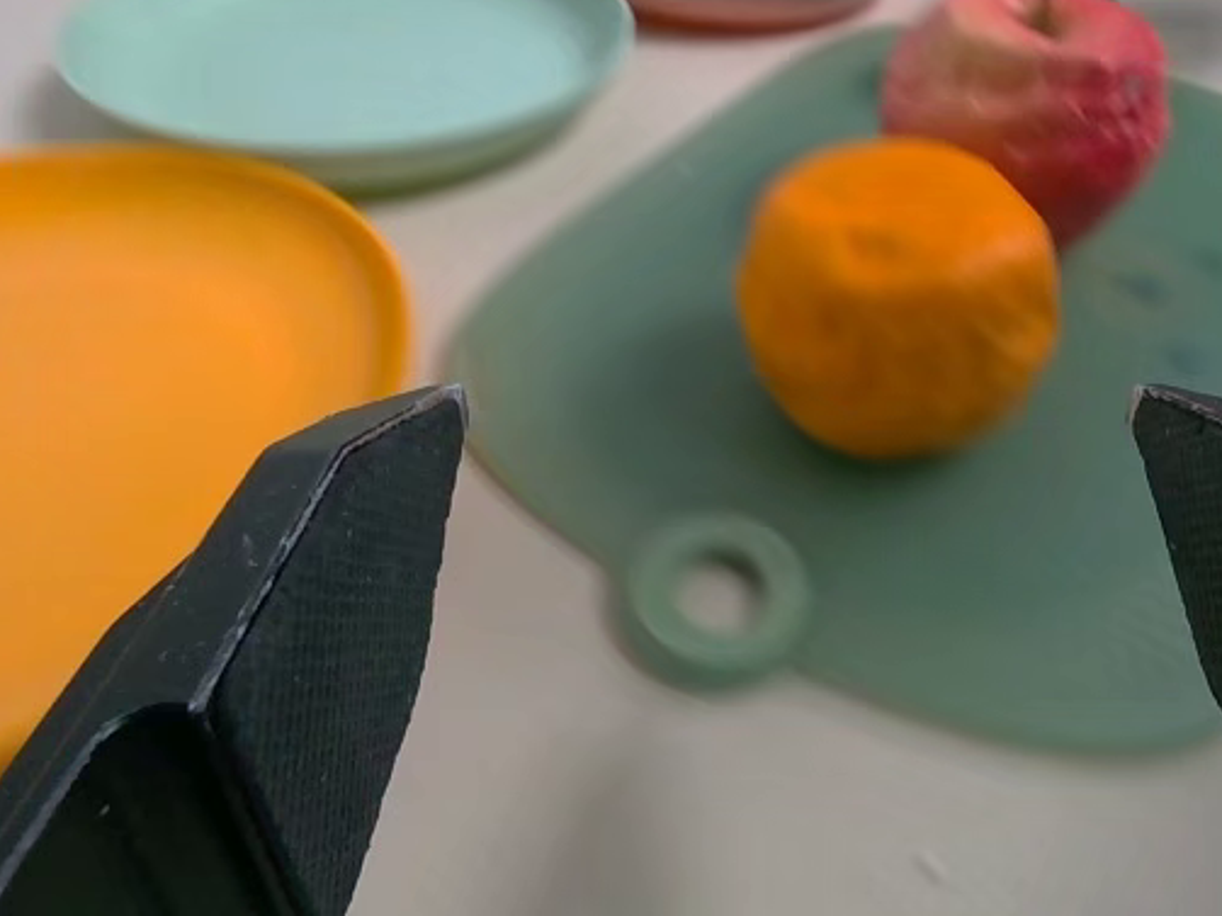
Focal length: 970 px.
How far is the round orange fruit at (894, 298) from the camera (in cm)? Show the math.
Actual size ~ 6.5 cm
Edges: (737, 298), (1058, 298)
Apparent size = 1058 - 737 = 321 px
Distance = focal length * actual size / apparent size = 970 * 6.5 / 321 = 19.6 cm
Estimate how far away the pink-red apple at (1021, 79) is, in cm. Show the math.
Actual size ~ 7.0 cm
Edges: (928, 17), (1151, 165)
Apparent size = sqrt((1151 - 928)**2 + (165 - 17)**2) = 268 px
Distance = focal length * actual size / apparent size = 970 * 7.0 / 268 = 25.3 cm
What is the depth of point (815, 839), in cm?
15.4
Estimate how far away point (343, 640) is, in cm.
7.1
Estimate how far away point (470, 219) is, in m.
0.285
